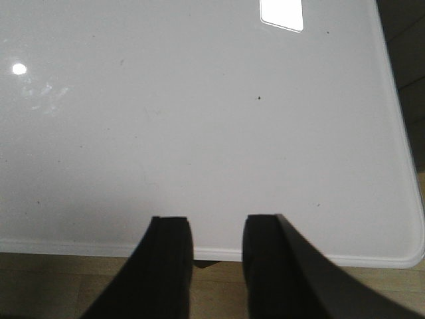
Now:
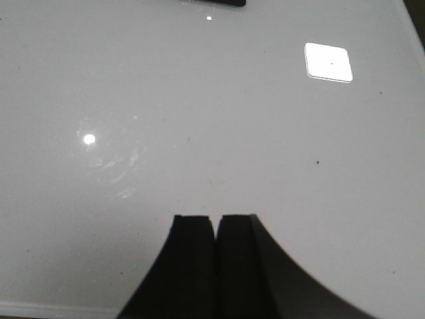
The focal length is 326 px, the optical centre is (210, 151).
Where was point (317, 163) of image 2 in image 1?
[259, 98]
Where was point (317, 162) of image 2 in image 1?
[259, 98]
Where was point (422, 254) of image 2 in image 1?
[345, 191]
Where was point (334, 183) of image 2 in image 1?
[273, 121]
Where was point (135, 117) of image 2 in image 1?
[58, 31]
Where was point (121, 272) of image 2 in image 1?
[38, 201]
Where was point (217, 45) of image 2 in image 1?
out of view
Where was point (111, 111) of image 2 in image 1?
[29, 20]
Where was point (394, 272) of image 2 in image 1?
[318, 206]
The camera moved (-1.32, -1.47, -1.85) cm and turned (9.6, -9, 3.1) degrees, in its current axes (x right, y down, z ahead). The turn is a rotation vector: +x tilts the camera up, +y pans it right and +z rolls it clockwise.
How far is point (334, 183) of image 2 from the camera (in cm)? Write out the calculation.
In image 1: (273, 121)
Lens distortion: small
With the camera's turn undone = (273, 121) rotated by (-9.6, 9, -3.1) degrees = (328, 171)
Parallax in y = 171 - 183 = -12 px
Pixels from centre = 171 - 151 = 20 px
Depth = (focal length · move down - pixels from centre · move ahead) / parallax = (326 · (-1.47) - 20 · (-1.85)) / (-12) = (-479.22 - (-37)) / (-12) = -442.22 / (-12) = 36.9 cm
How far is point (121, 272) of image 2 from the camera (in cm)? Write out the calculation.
In image 1: (38, 201)
Lens distortion: small
With the camera's turn undone = (38, 201) rotated by (-9.6, 9, -3.1) degrees = (98, 261)
Parallax in x = 98 - 121 = -23 px
Pixels from centre = 98 - 210 = -112 px
Depth = (focal length · move right - pixels from centre · move ahead) / parallax = (326 · (-1.32) - (-112) · (-1.85)) / (-23) = (-430.32 - 207.2) / (-23) = -637.52 / (-23) = 27.7 cm
